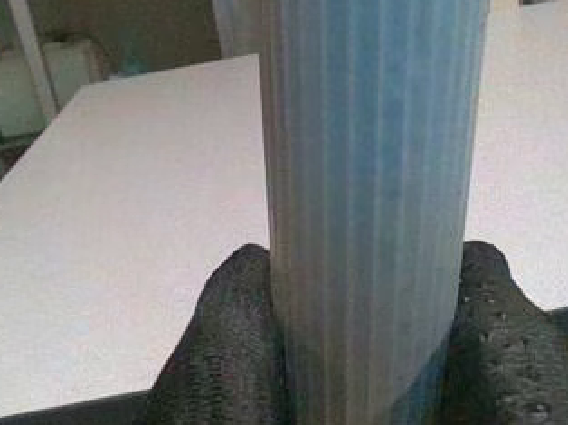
Prompt: please estimate depth for the surface at (239, 377)
Give it in cm. Answer in JSON.
Response: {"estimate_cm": 7.0}

Prompt: Report the depth value at the surface at (37, 311). Give it in cm. Answer in JSON.
Response: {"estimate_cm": 35.4}

Prompt: Depth reading at the surface at (350, 358) (cm)? Answer in JSON.
Response: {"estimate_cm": 7.5}

Prompt: Give me the depth of the surface at (413, 55). Give it in cm. Answer in JSON.
Response: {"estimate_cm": 6.2}

Prompt: Find the real distance, not the image one, between the surface at (413, 55) and the surface at (350, 358). Give it in cm. Answer in JSON.
Response: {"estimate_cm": 3.2}

Prompt: Measure how far the surface at (451, 149) and the surface at (492, 415) are from each other. Give it in cm. Answer in JSON.
Response: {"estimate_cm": 2.4}

Prompt: Tell me the distance from the camera to the surface at (451, 149). Give it in cm. Answer in JSON.
Response: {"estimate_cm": 6.6}

Prompt: What is the true 3D distance from the surface at (37, 311) to the surface at (239, 377) (cm)? Answer in JSON.
Response: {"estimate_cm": 30.9}

